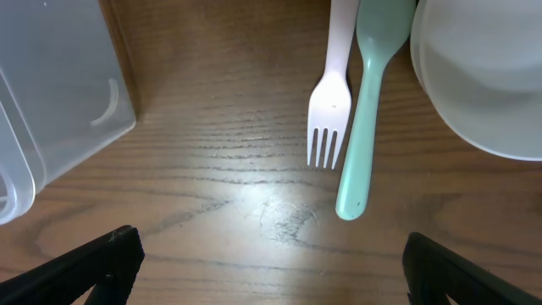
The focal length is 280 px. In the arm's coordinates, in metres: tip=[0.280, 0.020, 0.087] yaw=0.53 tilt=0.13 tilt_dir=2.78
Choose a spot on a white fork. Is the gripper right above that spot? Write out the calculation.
White fork: pixel (330, 104)
Going straight down, the gripper lands at: (281, 155)
Gap right in the picture ≈ 0.030 m
Gap up in the picture ≈ 0.037 m
Picture right, in the arm's axes = (cos(yaw), sin(yaw)) = (cos(0.53), sin(0.53)) = (0.863, 0.506)
Picture up, in the arm's axes = (-sin(yaw), cos(yaw)) = (-0.506, 0.863)
Move = gap right * picture right + gap up * picture up = 0.030 * (0.863, 0.506) + 0.037 * (-0.506, 0.863) = (0.007, 0.047) m
Target = tip + move = (0.280, 0.020) + (0.007, 0.047) = (0.287, 0.067) m
Length of the move = sqrt(0.007^2 + 0.047^2) = 0.048 m
Lined up (within 0.02 m)? 0.048 >= 0.02, so no
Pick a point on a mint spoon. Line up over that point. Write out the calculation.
Mint spoon: pixel (384, 15)
Going straight down, the gripper lands at: (281, 155)
Gap right in the picture ≈ 0.056 m
Gap up in the picture ≈ 0.086 m
Picture right, in the arm's axes = (cos(yaw), sin(yaw)) = (cos(0.53), sin(0.53)) = (0.863, 0.506)
Picture up, in the arm's axes = (-sin(yaw), cos(yaw)) = (-0.506, 0.863)
Move = gap right * picture right + gap up * picture up = 0.056 * (0.863, 0.506) + 0.086 * (-0.506, 0.863) = (0.005, 0.103) m
Target = tip + move = (0.280, 0.020) + (0.005, 0.103) = (0.285, 0.123) m
Length of the move = sqrt(0.005^2 + 0.103^2) = 0.103 m
Already lined up (within 0.02 m)? 0.103 >= 0.02, so no
